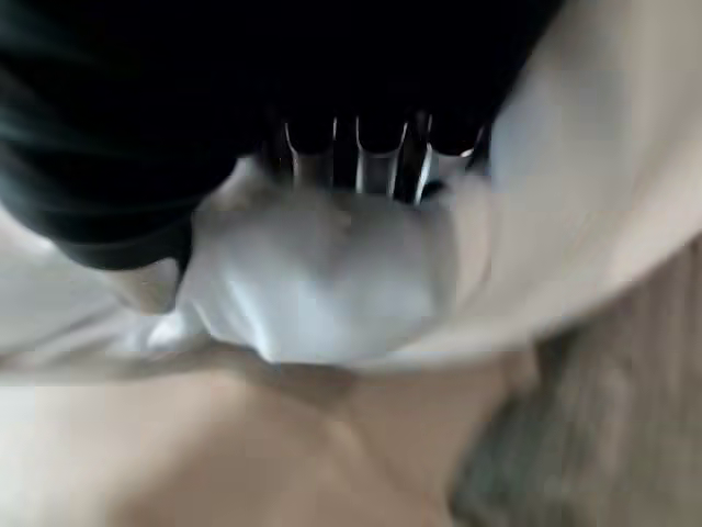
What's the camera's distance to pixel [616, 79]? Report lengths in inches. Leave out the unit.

2.3

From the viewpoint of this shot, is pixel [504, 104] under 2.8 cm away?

Nope

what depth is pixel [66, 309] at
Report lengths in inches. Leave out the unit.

4.8

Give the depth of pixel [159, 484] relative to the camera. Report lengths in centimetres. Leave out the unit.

16.1

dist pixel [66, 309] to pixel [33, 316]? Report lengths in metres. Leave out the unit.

0.014

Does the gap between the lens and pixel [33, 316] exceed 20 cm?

Nope

